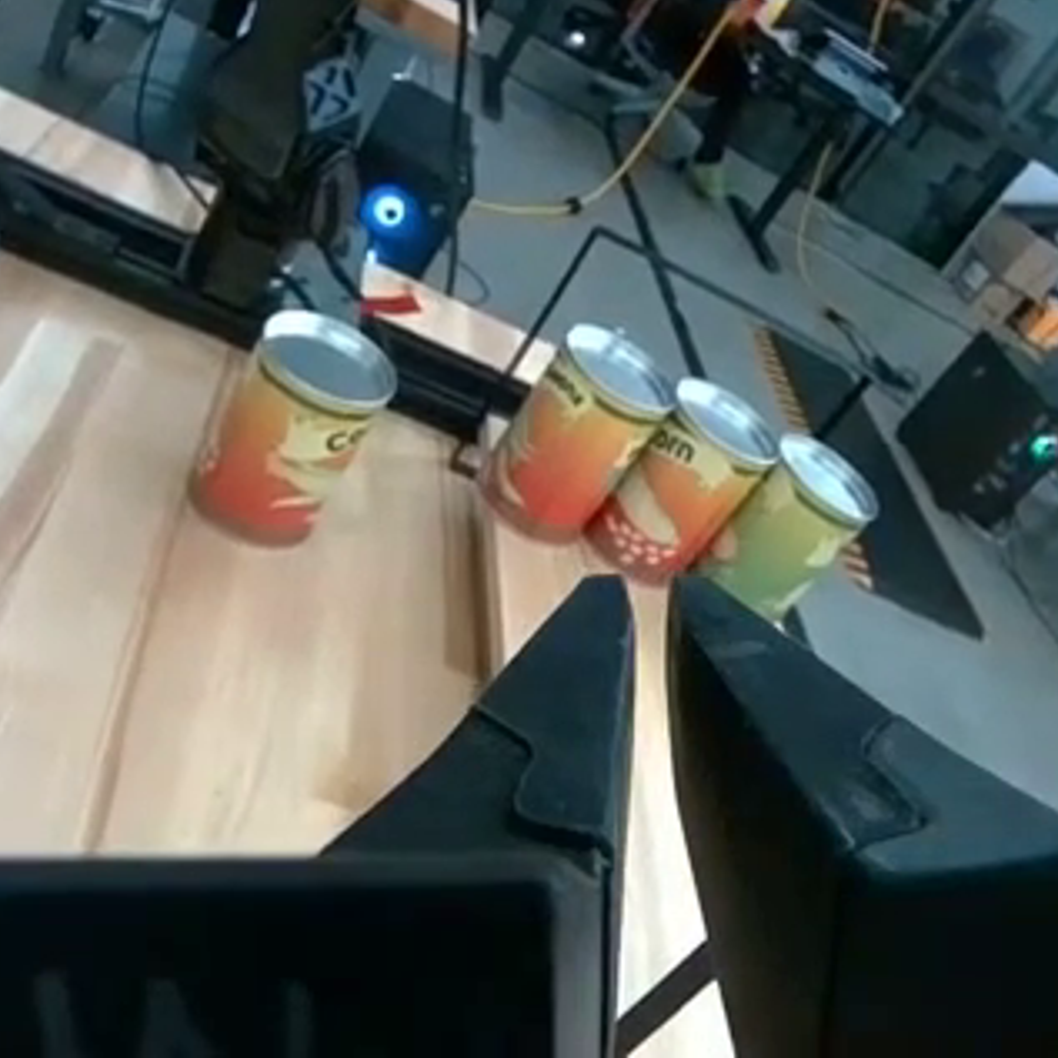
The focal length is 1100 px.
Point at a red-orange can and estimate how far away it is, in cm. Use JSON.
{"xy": [592, 412], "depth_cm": 54.4}
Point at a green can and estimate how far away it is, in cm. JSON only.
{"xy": [809, 508], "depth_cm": 58.1}
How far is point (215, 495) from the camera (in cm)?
52.5
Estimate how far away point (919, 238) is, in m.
5.062
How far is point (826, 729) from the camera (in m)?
0.074
